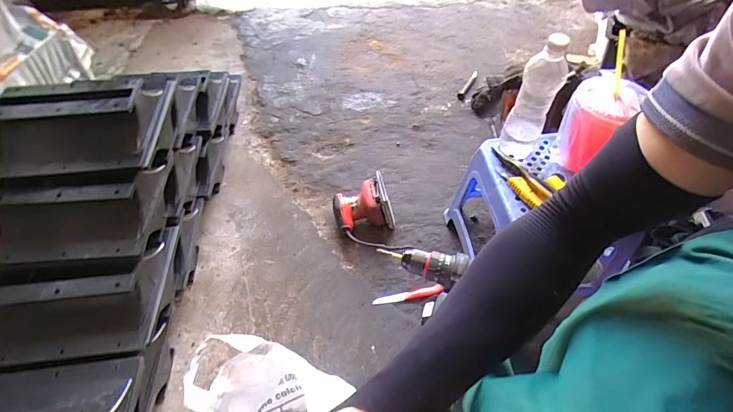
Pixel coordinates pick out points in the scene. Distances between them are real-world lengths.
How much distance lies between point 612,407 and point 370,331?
589 millimetres

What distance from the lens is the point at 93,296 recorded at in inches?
23.09

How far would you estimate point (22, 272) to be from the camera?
0.609 meters

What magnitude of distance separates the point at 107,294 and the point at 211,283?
0.260m

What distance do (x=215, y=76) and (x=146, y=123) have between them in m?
0.429

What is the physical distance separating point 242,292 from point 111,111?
42.5 cm

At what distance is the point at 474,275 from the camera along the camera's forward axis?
0.346 metres

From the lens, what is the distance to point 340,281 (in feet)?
2.771

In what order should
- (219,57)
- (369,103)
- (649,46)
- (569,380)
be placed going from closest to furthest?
(569,380) → (649,46) → (369,103) → (219,57)

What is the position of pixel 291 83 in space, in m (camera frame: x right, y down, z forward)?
(-0.273, -0.447, 1.379)

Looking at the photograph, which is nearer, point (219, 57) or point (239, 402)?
point (239, 402)

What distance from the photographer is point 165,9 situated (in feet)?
5.677

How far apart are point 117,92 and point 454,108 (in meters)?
0.968

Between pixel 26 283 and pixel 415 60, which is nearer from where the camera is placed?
pixel 26 283

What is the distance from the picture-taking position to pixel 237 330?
0.772m

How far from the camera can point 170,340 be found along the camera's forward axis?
75.8cm

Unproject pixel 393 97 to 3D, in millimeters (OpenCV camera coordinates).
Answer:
(97, -385, 1343)

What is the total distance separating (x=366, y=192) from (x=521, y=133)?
0.363 meters

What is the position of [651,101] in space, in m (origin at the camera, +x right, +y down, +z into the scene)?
(0.199, -0.073, 0.263)

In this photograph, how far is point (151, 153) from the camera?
2.175 ft

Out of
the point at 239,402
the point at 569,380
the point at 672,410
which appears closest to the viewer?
the point at 672,410

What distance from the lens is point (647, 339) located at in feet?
0.884
